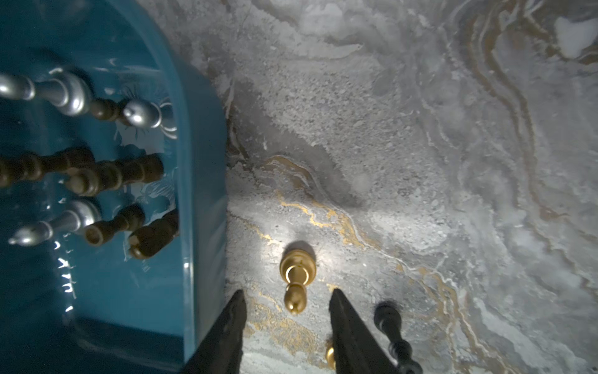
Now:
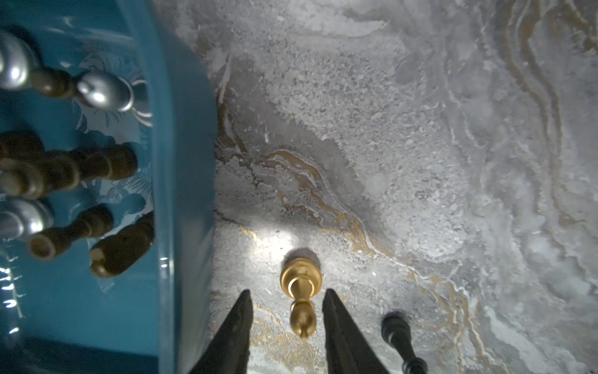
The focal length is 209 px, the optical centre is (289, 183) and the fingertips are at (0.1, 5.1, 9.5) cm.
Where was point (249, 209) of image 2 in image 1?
[252, 207]
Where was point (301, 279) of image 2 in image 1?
[297, 267]
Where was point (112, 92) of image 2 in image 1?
[147, 114]
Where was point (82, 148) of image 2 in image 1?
[122, 159]
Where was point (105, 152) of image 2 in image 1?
[139, 161]
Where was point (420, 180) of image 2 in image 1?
[401, 178]
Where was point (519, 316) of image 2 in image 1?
[510, 308]
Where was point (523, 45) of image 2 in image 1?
[487, 56]
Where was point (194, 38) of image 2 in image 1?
[205, 67]
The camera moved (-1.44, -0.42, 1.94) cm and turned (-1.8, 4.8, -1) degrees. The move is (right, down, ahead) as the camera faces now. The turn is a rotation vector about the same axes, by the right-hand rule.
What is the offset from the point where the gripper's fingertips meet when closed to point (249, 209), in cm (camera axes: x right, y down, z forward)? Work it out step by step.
In image 1: (252, 207)
Lens distortion: small
Without the rotation = (252, 207) rotated by (1.8, -4.8, 1) degrees = (233, 200)
Shift in x = 233 - 249 = -16 px
Pixels from centre = 233 - 289 = -56 px
Depth = (focal length × move right - pixels from centre × move ahead) / shift = (209 × (-1.44) - (-56) × 1.94) / (-16) = (-300.96 - (-108.64)) / (-16) = -192.32 / (-16) = 12.0 cm
Right of the camera = (x - centre x) × depth / focal length = (249 - 289) × 12.0 / 209 = -2.3 cm
Down from the camera = (y - centre y) × depth / focal length = (209 - 183) × 12.0 / 209 = 1.5 cm
Offset = (right, down, depth) - fingertips = (-2.3, 1.5, 12.0) - (0.1, 5.1, 9.5) = (-2.4, -3.6, 2.5) cm
Between the fingers? no
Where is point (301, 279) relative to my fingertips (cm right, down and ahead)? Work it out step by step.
In image 1: (297, 267)
Lens distortion: small
Without the rotation = (297, 267) rotated by (1.8, -4.8, 1) degrees = (278, 259)
Shift in x = 278 - 301 = -23 px
Pixels from centre = 278 - 289 = -11 px
Depth = (focal length × move right - pixels from centre × move ahead) / shift = (209 × (-1.44) - (-11) × 1.94) / (-23) = (-300.96 - (-21.34)) / (-23) = -279.62 / (-23) = 12.2 cm
Right of the camera ≈ 0.7 cm
Down from the camera ≈ 5.2 cm
Offset = (right, down, depth) - fingertips = (0.7, 5.2, 12.2) - (0.1, 5.1, 9.5) = (0.6, 0.1, 2.7) cm
Between the fingers? no
